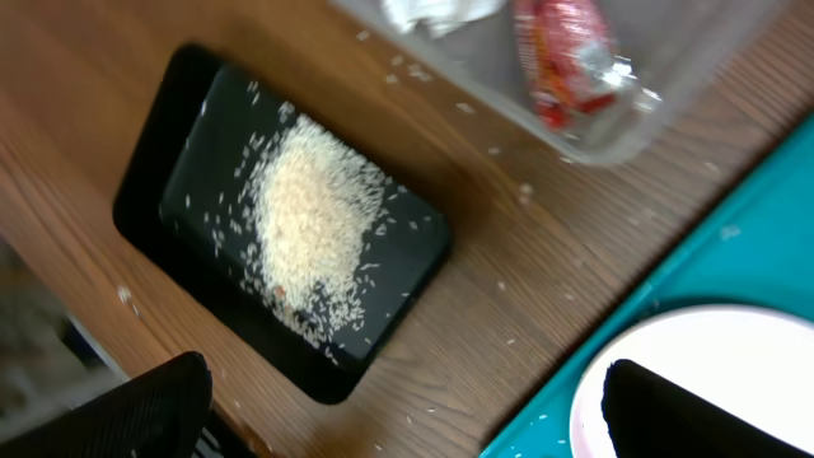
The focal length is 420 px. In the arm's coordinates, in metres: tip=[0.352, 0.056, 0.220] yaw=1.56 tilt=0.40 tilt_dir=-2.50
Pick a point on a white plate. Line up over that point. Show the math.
White plate: pixel (730, 350)
Where the gripper would land: (482, 234)
Error right in the picture ≈ 0.162 m
Error up in the picture ≈ -0.063 m
Picture right, in the arm's axes = (cos(yaw), sin(yaw)) = (cos(1.56), sin(1.56)) = (0.011, 1.000)
Picture up, in the arm's axes = (-sin(yaw), cos(yaw)) = (-1.000, 0.011)
Move = error right × picture right + error up × picture up = 0.162 × (0.011, 1.000) + (-0.063) × (-1.000, 0.011) = (0.065, 0.161) m
New position = tip + move = (0.352, 0.056) + (0.065, 0.161) = (0.417, 0.217) m
Distance to move = √(0.065² + 0.161²) = 0.174 m
Lined up already (within 0.02 m)? 0.174 ≥ 0.02, so no
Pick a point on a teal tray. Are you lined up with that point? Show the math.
Teal tray: pixel (742, 262)
Where the gripper would land: (482, 234)
Error right in the picture ≈ 0.168 m
Error up in the picture ≈ -0.008 m
Picture right, in the arm's axes = (cos(yaw), sin(yaw)) = (cos(1.56), sin(1.56)) = (0.011, 1.000)
Picture up, in the arm's axes = (-sin(yaw), cos(yaw)) = (-1.000, 0.011)
Move = error right × picture right + error up × picture up = 0.168 × (0.011, 1.000) + (-0.008) × (-1.000, 0.011) = (0.010, 0.168) m
New position = tip + move = (0.352, 0.056) + (0.010, 0.168) = (0.362, 0.224) m
Distance to move = √(0.010² + 0.168²) = 0.168 m
Lined up (within 0.02 m)? 0.168 ≥ 0.02, so no
